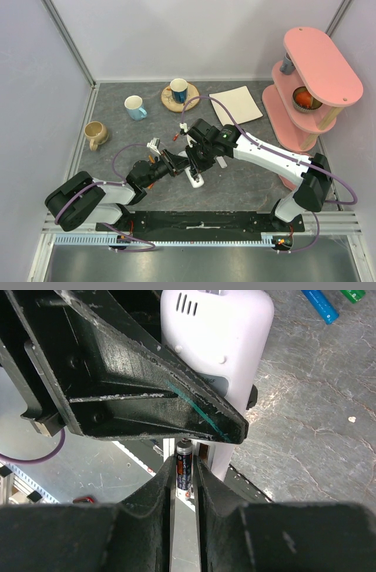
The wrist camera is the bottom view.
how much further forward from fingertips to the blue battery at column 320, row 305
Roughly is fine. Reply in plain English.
Around 13 cm to go.
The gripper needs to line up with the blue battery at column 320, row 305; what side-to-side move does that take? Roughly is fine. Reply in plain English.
Best guess: 12 cm to the right.
